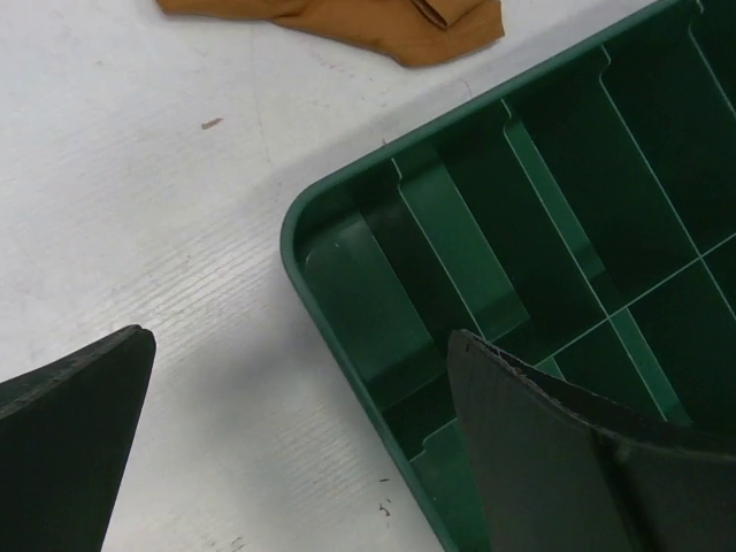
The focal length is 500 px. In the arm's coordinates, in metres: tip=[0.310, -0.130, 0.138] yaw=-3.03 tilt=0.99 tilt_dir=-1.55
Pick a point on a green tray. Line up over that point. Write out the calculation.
Green tray: pixel (573, 223)
Spot straight below the gripper: (273, 335)
Offset right in the image ≈ 0.183 m
Offset up in the image ≈ 0.070 m
Image right, in the arm's axes = (cos(yaw), sin(yaw)) = (cos(-3.03), sin(-3.03)) = (-0.994, -0.111)
Image up, in the arm's axes = (-sin(yaw), cos(yaw)) = (0.111, -0.994)
Move = offset right × image right + offset up × image up = 0.183 × (-0.994, -0.111) + 0.070 × (0.111, -0.994) = (-0.174, -0.090) m
Target = tip + move = (0.310, -0.130) + (-0.174, -0.090) = (0.136, -0.220) m
Length of the move = √((-0.174)² + (-0.090)²) = 0.196 m
Lined up before moving (within 0.02 m)? 0.196 ≥ 0.02, so no
